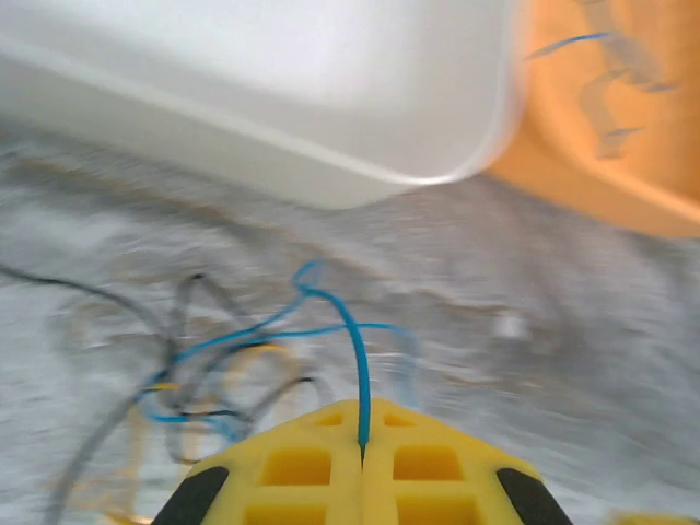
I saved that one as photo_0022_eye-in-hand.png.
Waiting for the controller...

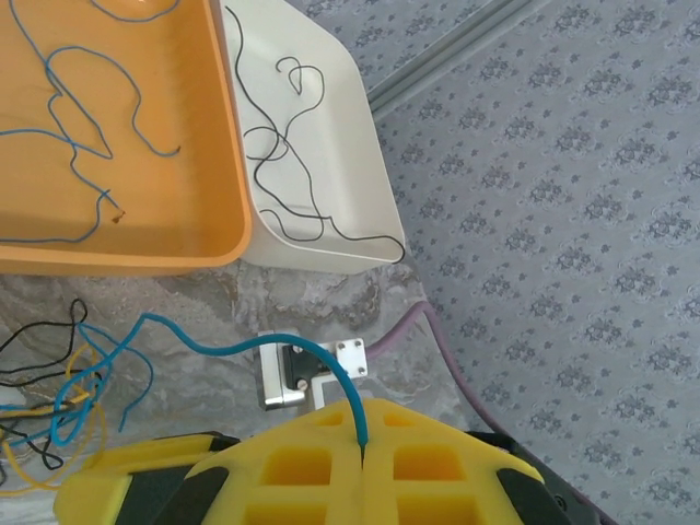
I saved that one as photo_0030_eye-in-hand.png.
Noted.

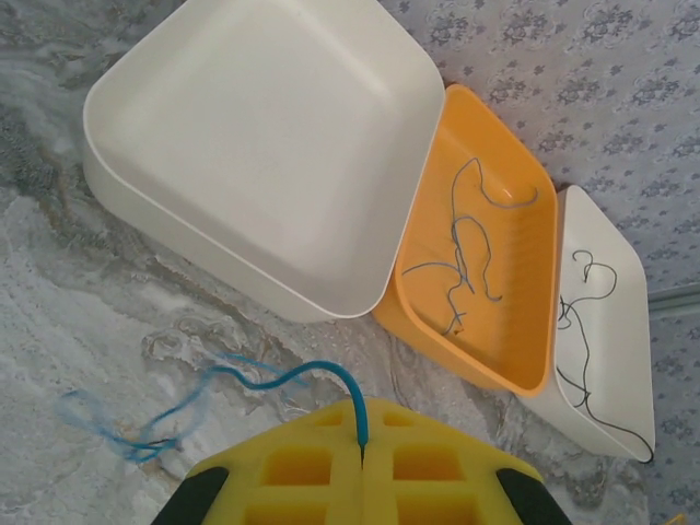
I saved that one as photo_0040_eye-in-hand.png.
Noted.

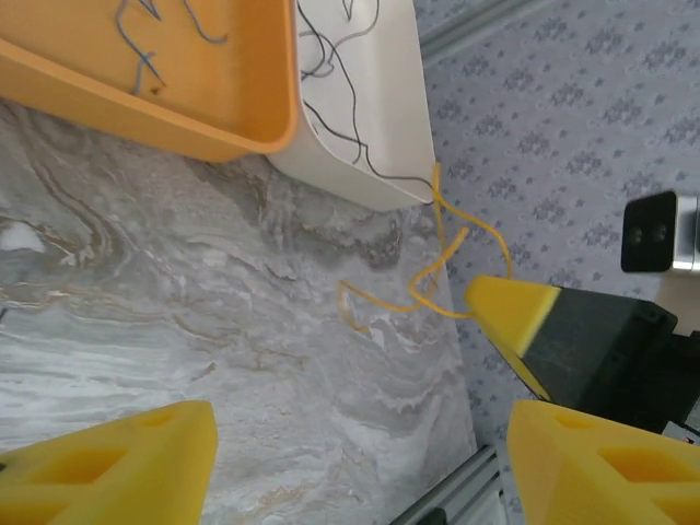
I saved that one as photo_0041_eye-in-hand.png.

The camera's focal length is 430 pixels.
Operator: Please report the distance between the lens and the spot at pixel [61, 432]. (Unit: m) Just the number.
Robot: 0.246
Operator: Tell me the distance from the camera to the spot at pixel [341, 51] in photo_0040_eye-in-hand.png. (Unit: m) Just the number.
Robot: 0.522
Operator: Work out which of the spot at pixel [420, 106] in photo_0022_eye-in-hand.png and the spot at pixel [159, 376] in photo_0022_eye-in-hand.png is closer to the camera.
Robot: spot at pixel [159, 376] in photo_0022_eye-in-hand.png
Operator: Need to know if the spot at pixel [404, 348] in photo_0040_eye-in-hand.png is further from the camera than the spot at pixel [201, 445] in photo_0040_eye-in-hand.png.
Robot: yes
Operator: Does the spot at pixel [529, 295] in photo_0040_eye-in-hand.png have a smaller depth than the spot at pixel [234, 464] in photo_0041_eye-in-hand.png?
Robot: no
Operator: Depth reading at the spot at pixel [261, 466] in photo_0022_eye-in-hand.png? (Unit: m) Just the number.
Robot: 0.065
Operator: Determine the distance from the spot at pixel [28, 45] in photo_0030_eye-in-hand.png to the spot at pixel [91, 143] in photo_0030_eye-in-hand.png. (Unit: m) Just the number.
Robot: 0.091
